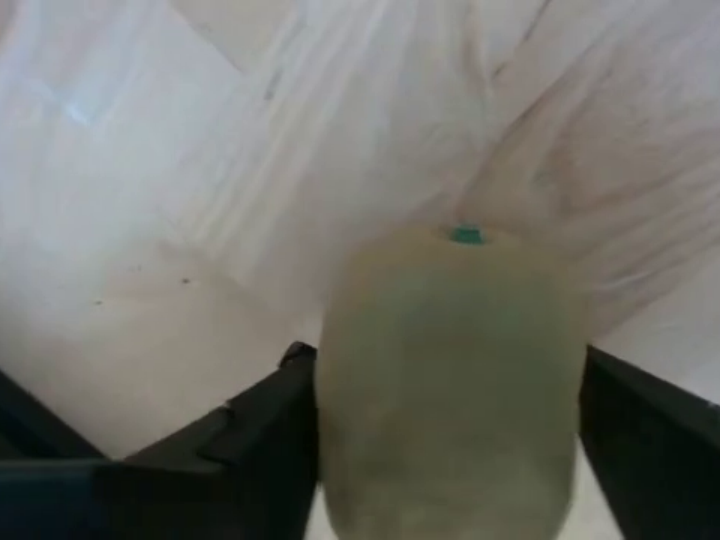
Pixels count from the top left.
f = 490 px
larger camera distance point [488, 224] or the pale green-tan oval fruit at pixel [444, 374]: point [488, 224]
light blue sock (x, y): not visible
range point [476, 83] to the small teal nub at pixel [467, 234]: 1.2 inches
